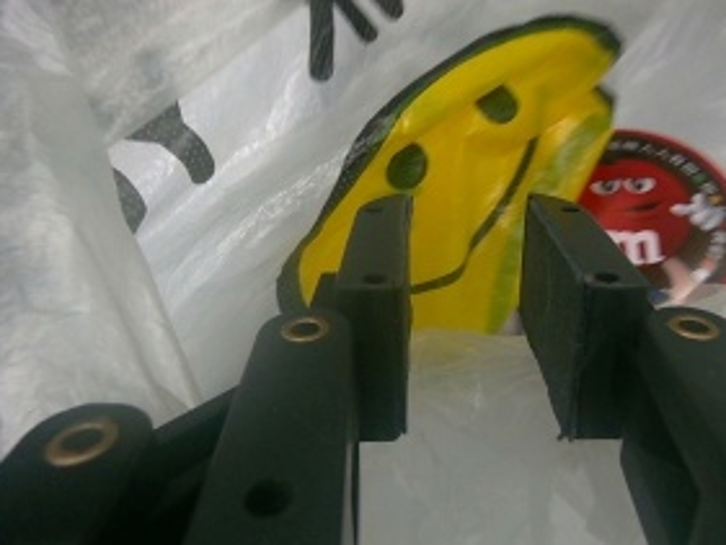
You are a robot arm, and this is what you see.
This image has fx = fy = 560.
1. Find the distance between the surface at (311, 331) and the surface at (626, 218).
around 10.4 centimetres
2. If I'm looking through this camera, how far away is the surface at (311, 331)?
around 8.1 centimetres
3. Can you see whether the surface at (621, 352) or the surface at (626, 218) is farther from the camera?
the surface at (626, 218)
